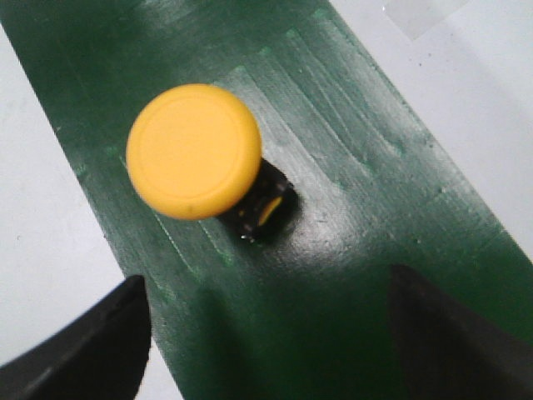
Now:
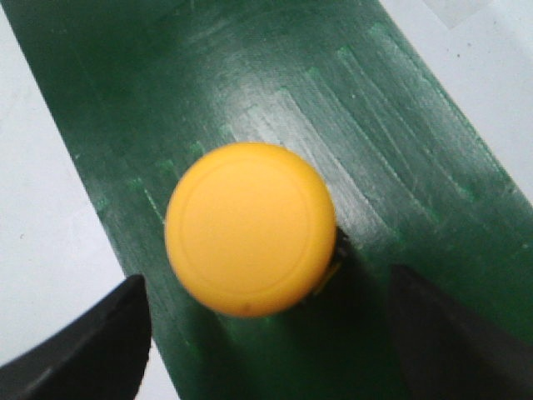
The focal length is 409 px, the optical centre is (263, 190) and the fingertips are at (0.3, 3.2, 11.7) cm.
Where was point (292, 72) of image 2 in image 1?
[248, 52]
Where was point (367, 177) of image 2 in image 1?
[313, 139]
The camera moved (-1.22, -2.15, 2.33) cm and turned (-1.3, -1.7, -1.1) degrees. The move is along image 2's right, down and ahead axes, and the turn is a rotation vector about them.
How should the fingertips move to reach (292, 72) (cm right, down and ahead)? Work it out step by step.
Same point in image 1: (248, 52)
Lens distortion: small
Without the rotation = (248, 52) rotated by (1.3, 1.7, 1.1) degrees = (263, 42)
Parallax in y = 42 - 72 = -30 px
Pixels from centre = 42 - 190 = -148 px
Depth = (focal length · move down - pixels from centre · move ahead) / parallax = (409 · (-2.15) - (-148) · 2.33) / (-30) = (-879.35 - (-344.84)) / (-30) = -534.51 / (-30) = 17.8 cm
Right of the camera = (x - centre x) · depth / focal length = (292 - 263) · 17.8 / 409 = 1.3 cm
Down from the camera = (y - centre y) · depth / focal length = (72 - 190) · 17.8 / 409 = -5.1 cm
From the fingertips = (right, down, depth) - fingertips = (1.3, -5.1, 17.8) - (0.3, 3.2, 11.7) = (1.0, -8.3, 6.1) cm
Between the fingers? no
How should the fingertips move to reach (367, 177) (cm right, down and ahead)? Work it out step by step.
Same point in image 1: (313, 139)
Lens distortion: small
Without the rotation = (313, 139) rotated by (1.3, 1.7, 1.1) degrees = (327, 130)
Parallax in y = 130 - 177 = -47 px
Pixels from centre = 130 - 190 = -60 px
Depth = (focal length · move down - pixels from centre · move ahead) / parallax = (409 · (-2.15) - (-60) · 2.33) / (-47) = (-879.35 - (-139.8)) / (-47) = -739.55 / (-47) = 15.7 cm
Right of the camera = (x - centre x) · depth / focal length = (367 - 263) · 15.7 / 409 = 4.0 cm
Down from the camera = (y - centre y) · depth / focal length = (177 - 190) · 15.7 / 409 = -0.5 cm
From the fingertips = (right, down, depth) - fingertips = (4.0, -0.5, 15.7) - (0.3, 3.2, 11.7) = (3.7, -3.7, 4.0) cm
Between the fingers? no
